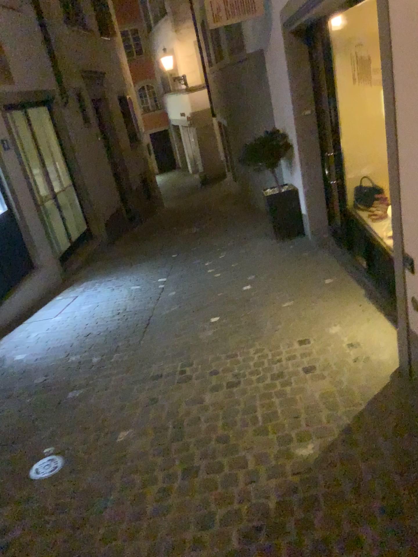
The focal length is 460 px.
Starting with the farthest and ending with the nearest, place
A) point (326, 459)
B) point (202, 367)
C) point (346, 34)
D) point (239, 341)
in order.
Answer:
1. point (346, 34)
2. point (239, 341)
3. point (202, 367)
4. point (326, 459)

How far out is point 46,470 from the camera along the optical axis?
2506 millimetres

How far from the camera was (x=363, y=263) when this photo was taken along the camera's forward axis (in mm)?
4055

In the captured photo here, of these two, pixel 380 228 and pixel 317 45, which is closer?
pixel 380 228

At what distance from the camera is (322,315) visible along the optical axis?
372cm

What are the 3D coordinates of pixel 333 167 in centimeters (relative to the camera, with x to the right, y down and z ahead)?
(130, -109, 481)

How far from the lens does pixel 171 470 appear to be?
230 centimetres

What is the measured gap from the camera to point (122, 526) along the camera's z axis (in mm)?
2023

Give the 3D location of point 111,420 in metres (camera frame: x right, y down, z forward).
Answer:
(-0.60, 0.92, 2.88)

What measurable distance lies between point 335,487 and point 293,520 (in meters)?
0.24

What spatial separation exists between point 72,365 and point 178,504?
2024 millimetres

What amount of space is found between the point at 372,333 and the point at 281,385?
861 mm

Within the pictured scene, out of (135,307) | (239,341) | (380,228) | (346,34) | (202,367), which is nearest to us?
(202,367)

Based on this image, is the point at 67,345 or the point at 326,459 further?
the point at 67,345

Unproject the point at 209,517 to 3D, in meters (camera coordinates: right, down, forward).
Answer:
(0.00, 1.04, 1.95)

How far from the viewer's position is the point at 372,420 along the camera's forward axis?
2.30m

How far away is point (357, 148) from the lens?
4.54 m

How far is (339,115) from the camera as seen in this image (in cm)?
456

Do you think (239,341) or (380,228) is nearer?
(239,341)

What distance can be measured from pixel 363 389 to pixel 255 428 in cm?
65

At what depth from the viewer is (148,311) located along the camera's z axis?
479cm

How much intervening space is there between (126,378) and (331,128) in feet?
10.3

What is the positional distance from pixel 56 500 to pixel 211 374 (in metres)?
1.26
